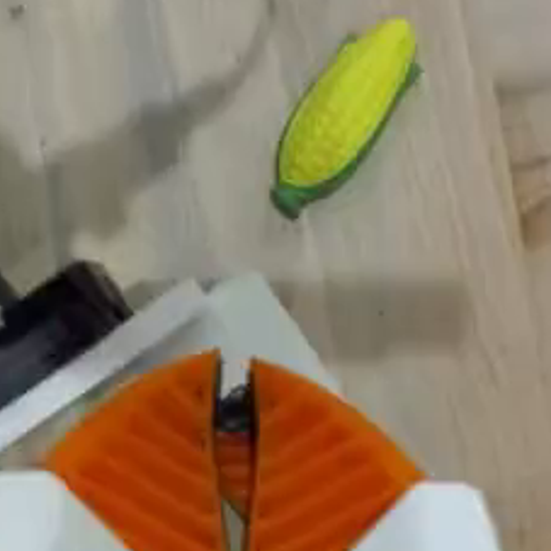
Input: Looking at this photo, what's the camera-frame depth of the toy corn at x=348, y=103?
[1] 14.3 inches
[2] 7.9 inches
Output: 1
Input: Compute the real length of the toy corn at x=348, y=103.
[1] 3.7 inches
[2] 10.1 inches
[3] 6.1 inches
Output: 1
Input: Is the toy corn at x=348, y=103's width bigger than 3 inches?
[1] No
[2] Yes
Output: 1
